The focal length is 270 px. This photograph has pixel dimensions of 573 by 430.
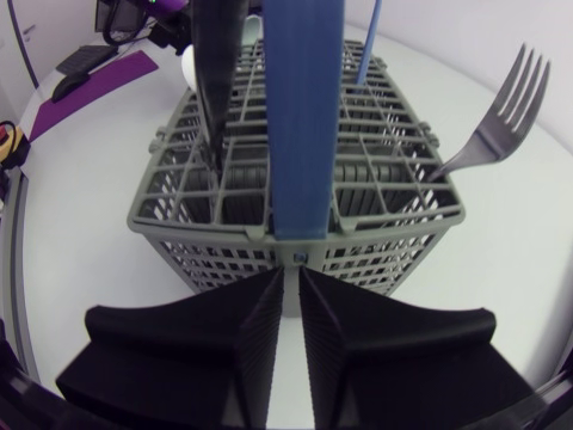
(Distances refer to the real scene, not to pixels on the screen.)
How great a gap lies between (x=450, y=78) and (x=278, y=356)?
59.4 cm

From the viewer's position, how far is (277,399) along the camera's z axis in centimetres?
15.9

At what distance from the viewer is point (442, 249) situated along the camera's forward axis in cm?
22.4

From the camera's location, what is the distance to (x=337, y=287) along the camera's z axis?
0.076 m

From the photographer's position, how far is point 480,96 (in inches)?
16.21

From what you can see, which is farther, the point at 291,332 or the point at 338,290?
the point at 291,332

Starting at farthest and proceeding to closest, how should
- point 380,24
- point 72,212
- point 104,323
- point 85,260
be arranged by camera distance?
point 380,24, point 72,212, point 85,260, point 104,323

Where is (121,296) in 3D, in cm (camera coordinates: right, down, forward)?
(-14.7, 7.4, 20.2)

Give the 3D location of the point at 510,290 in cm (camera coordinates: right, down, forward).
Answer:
(21.6, 7.8, 19.0)

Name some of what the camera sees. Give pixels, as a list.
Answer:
- blue handle (305, 108)

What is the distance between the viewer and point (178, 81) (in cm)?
43.4

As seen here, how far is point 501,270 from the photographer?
20.4cm

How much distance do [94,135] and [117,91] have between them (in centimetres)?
15.9

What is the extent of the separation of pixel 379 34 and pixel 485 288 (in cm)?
71.5

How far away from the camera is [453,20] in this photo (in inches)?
16.35

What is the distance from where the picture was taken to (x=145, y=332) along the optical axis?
0.038 meters

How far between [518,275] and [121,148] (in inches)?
20.12

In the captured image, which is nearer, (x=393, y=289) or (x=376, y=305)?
(x=376, y=305)
